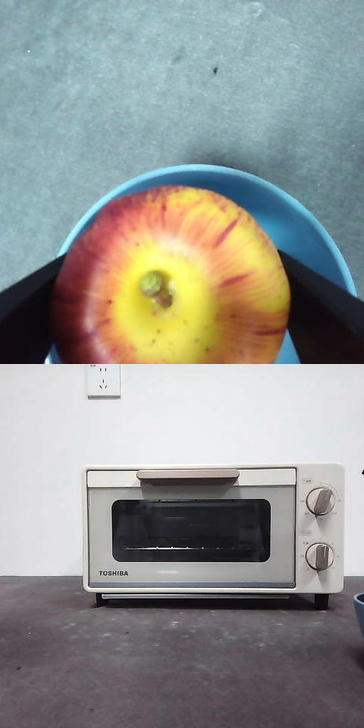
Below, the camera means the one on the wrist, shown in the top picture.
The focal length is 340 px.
Prompt: how much deeper in the frame is the spot at (302, 106) than the blue bowl at (228, 183)
A rough figure will do. Use a full sentence.
Response: The camera's distance to the spot at (302, 106) is greater than its distance to the blue bowl at (228, 183) by 53 mm.

Prompt: What's the range from the camera to the spot at (292, 107)? A rough figure will do. Use a full sentence.
Response: Relative to the camera, the spot at (292, 107) sits at a depth of 200 mm.

Prompt: So how far is the blue bowl at (228, 183) from the spot at (225, 163)? A rough figure will do. Use a full sentence.
Response: As the crow flies, the blue bowl at (228, 183) to the spot at (225, 163) is 52 mm.

Prompt: What's the depth of the spot at (135, 45) in this frame? A rough figure will do. Use a full sentence.
Response: The distance from the camera to the spot at (135, 45) comes out to 212 mm.

Prompt: Identify whichever of the spot at (225, 163) and the spot at (205, 179) lies farther from the camera. Use a full sentence.
Response: Of the two, the spot at (225, 163) and the spot at (205, 179), the farther is the spot at (225, 163).

Prompt: Relative to the camera, is the spot at (266, 213) farther off than the spot at (120, 17)?
Response: no

Prompt: Estimate the true distance between the spot at (120, 17) and the spot at (292, 107). A rough figure will do. Use a full sentence.
Response: A straight line from the spot at (120, 17) to the spot at (292, 107) would be 120 mm long.

